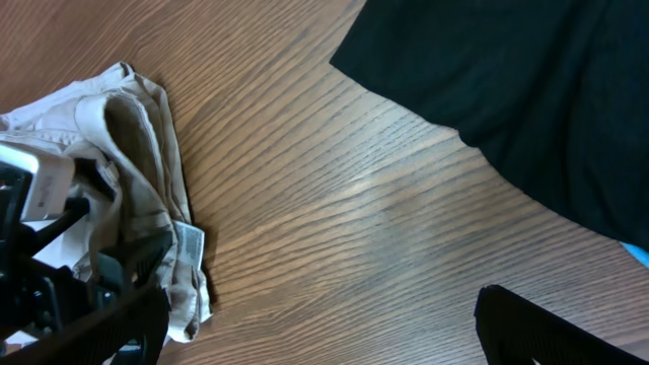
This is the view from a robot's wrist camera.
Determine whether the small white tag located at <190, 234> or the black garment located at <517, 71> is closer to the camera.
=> The black garment.
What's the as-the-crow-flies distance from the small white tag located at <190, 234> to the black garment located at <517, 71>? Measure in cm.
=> About 28.3 cm.
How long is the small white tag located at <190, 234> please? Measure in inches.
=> About 1.5 in.
